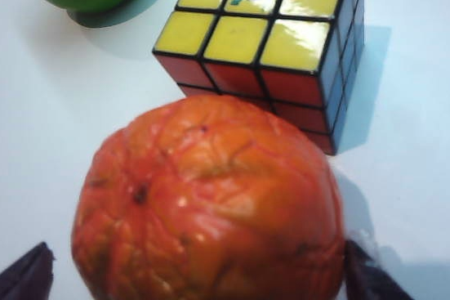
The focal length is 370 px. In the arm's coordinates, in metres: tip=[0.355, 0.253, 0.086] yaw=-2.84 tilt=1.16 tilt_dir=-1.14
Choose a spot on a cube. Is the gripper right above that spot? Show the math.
Cube: at (264, 29)
Where the gripper would land: (200, 247)
Offset right in the image: about 0.021 m
Offset up in the image: about 0.060 m
Image right, in the arm's axes = (cos(yaw), sin(yaw)) = (cos(-2.84), sin(-2.84)) = (-0.955, -0.297)
Image up, in the arm's axes = (-sin(yaw), cos(yaw)) = (0.297, -0.955)
Move = offset right * image right + offset up * image up = 0.021 * (-0.955, -0.297) + 0.060 * (0.297, -0.955) = (-0.002, -0.064) m
Target = tip + move = (0.355, 0.253) + (-0.002, -0.064) = (0.353, 0.189) m
Length of the move = sqrt((-0.002)^2 + (-0.064)^2) = 0.064 m
Lined up (within 0.02 m)? 0.064 >= 0.02, so no
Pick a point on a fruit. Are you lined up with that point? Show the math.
Fruit: at (209, 202)
Where the gripper would land: (200, 247)
Offset right in the image: about 0.010 m
Offset up in the image: about 0.003 m
Image right, in the arm's axes = (cos(yaw), sin(yaw)) = (cos(-2.84), sin(-2.84)) = (-0.955, -0.297)
Image up, in the arm's axes = (-sin(yaw), cos(yaw)) = (0.297, -0.955)
Move = offset right * image right + offset up * image up = 0.010 * (-0.955, -0.297) + 0.003 * (0.297, -0.955) = (-0.009, -0.006) m
Target = tip + move = (0.355, 0.253) + (-0.009, -0.006) = (0.346, 0.247) m
Length of the move = sqrt((-0.009)^2 + (-0.006)^2) = 0.011 m
Lined up (within 0.02 m)? 0.011 < 0.02, so yes
